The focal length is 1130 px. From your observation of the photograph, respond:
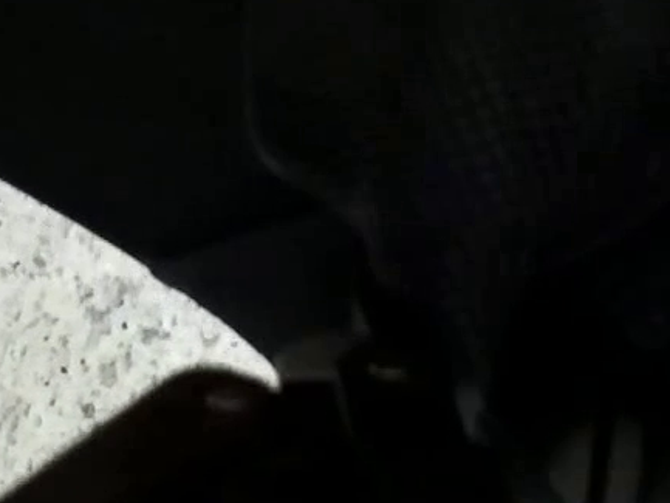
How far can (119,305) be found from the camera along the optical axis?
40.1cm

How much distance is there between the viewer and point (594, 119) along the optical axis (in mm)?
153

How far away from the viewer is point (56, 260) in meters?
0.391

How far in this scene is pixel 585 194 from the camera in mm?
154

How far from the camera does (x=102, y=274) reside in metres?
0.396
